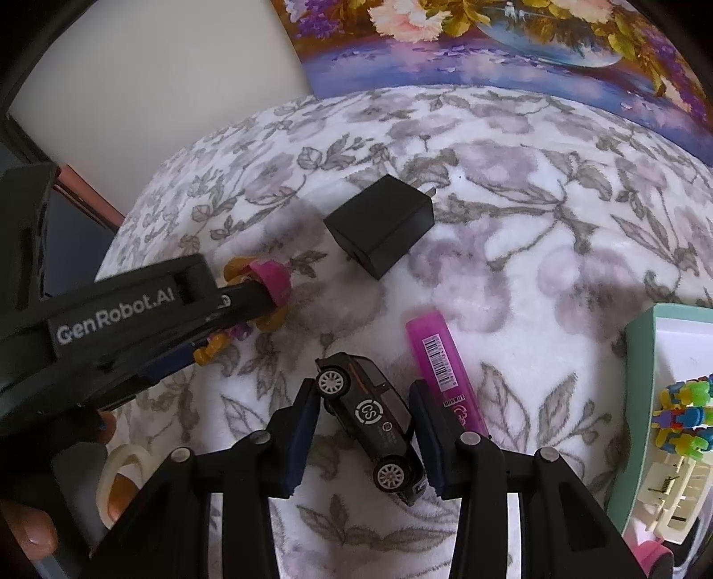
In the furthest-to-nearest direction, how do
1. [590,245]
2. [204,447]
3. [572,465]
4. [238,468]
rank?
[204,447] > [590,245] > [572,465] > [238,468]

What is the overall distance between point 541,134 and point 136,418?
455 mm

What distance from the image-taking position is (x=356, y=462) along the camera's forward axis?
12.4cm

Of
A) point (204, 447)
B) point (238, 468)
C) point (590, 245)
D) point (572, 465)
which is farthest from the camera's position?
point (204, 447)

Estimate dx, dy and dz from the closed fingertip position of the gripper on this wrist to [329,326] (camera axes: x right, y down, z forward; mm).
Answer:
(-19, -29, 27)

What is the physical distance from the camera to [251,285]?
12.8 cm

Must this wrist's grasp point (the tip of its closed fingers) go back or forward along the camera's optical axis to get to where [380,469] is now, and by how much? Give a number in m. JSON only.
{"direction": "back", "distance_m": 0.042}

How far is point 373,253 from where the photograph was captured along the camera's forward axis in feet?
0.444

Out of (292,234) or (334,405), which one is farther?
(292,234)

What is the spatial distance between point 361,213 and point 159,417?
23.1cm

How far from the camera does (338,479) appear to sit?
12.3 cm

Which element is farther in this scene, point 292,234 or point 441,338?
point 292,234

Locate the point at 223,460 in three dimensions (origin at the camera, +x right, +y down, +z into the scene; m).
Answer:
(-0.042, 0.045, 0.067)

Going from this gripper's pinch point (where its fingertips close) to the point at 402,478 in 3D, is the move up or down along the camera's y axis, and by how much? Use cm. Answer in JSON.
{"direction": "down", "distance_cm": 2.2}

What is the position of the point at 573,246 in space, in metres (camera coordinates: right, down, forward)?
(0.123, -0.039, 0.120)

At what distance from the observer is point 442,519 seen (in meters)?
0.100

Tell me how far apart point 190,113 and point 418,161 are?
0.545 metres

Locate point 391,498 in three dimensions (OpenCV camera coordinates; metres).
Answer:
(0.015, 0.090, 0.112)

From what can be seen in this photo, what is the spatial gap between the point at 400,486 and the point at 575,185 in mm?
209

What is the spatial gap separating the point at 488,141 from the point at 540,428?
0.666 ft

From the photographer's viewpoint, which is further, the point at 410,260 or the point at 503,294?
the point at 410,260

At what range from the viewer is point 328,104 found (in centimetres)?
27.4

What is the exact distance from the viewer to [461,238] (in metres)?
0.148

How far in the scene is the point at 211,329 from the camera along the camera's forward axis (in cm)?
10.0

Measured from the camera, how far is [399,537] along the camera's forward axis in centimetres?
10.2

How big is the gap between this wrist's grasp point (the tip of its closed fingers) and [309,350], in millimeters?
43

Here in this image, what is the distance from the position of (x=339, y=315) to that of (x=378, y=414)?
7.3cm
